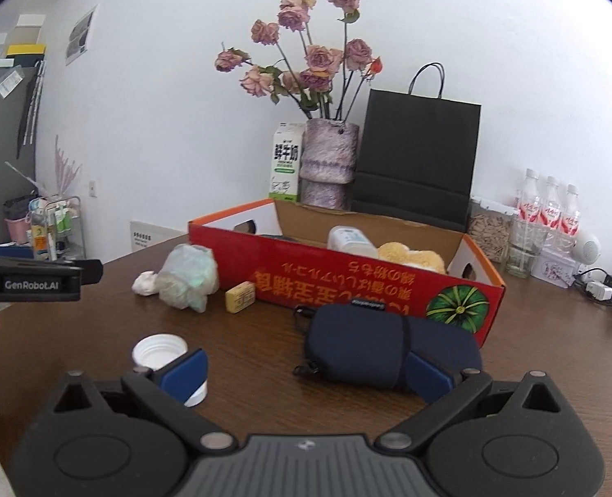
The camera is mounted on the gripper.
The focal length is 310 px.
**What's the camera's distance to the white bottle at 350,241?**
32.2 cm

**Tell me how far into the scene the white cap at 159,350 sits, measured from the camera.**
19.7 cm

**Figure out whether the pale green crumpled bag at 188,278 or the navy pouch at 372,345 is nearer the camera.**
The navy pouch

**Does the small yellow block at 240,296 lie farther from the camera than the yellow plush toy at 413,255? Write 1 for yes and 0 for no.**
0

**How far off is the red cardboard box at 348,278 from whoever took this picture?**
27.3 cm

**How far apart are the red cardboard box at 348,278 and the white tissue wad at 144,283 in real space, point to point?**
21.2 cm

